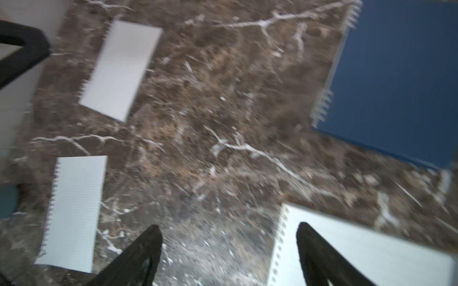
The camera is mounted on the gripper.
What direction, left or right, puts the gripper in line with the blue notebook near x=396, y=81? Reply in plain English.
Right for the blue notebook near x=396, y=81.
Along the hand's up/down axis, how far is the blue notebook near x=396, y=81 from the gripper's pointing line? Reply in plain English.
Estimate: 0.059m up.
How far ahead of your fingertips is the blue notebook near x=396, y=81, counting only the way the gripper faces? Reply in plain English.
Around 0.165m forward.
